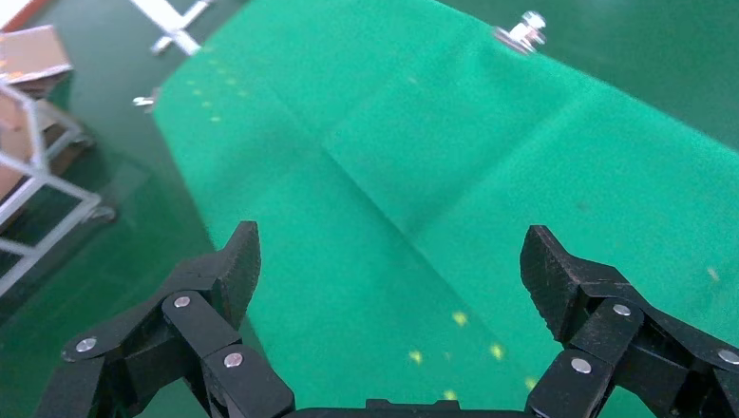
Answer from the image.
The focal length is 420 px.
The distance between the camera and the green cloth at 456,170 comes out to 58.7 cm.
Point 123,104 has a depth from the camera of 225.1 cm.
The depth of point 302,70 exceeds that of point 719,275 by 40.0 cm.
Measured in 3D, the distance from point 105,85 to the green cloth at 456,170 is 258.9 cm.
